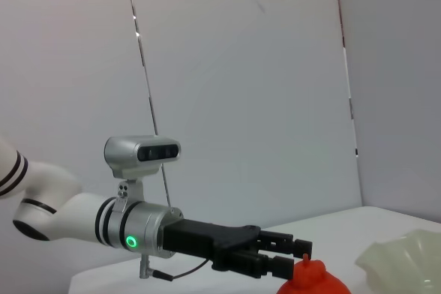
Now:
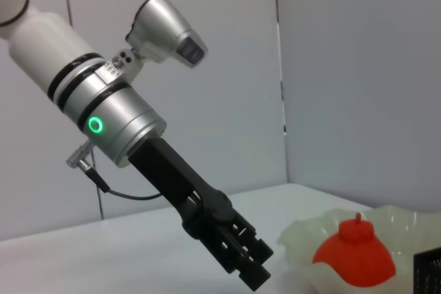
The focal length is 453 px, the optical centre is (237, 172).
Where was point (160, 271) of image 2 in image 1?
out of view
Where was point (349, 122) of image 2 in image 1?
[426, 138]
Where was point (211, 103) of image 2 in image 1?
[278, 128]
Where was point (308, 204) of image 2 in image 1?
[386, 226]
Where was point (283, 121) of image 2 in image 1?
[355, 145]
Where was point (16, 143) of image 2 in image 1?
[96, 178]
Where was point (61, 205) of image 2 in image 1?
hidden
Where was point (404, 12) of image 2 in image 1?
out of view
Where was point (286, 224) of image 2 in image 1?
[364, 248]
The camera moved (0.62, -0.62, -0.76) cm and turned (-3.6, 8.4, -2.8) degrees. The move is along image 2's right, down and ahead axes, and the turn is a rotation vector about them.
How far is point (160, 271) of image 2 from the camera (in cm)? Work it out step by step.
Same point in image 1: out of view, so can't triangulate
Estimated depth ≈ 59.2 cm
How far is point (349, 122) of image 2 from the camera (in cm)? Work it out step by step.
Same point in image 1: (426, 138)
Lens distortion: small
Corrected for the turn = (426, 138) rotated by (3.6, -8.4, 2.8) degrees = (355, 119)
Parallax in x = 355 − 349 = 6 px, too small to triangulate
Estimated depth ≈ 80.0 cm
